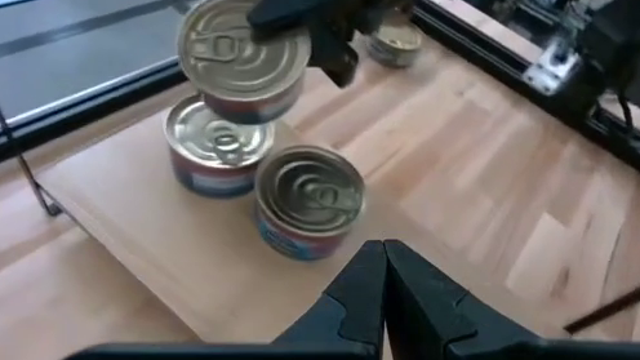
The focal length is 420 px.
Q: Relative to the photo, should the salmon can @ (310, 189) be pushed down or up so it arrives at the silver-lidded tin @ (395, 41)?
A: up
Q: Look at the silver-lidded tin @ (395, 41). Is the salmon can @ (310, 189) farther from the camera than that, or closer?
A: closer
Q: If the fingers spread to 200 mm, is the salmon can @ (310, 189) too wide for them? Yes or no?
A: no
